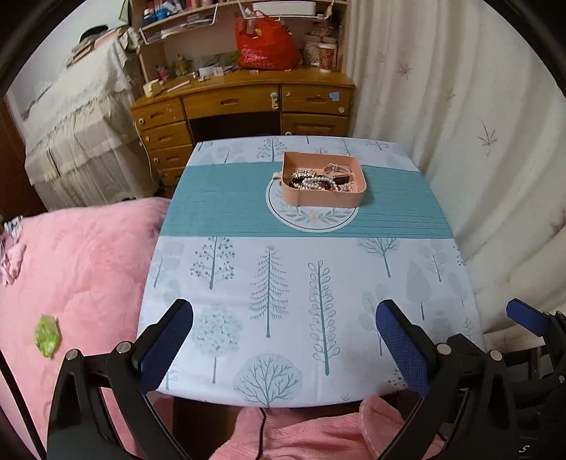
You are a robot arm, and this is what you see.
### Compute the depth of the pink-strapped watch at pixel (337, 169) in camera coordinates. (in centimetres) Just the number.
49.5

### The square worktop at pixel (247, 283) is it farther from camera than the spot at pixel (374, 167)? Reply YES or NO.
NO

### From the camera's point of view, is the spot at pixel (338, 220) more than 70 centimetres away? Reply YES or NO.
NO

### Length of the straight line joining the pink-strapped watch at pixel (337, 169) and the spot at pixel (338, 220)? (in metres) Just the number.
0.153

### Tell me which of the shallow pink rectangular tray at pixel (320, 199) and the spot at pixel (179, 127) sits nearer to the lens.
shallow pink rectangular tray at pixel (320, 199)

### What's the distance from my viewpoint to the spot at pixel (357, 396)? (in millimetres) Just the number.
249

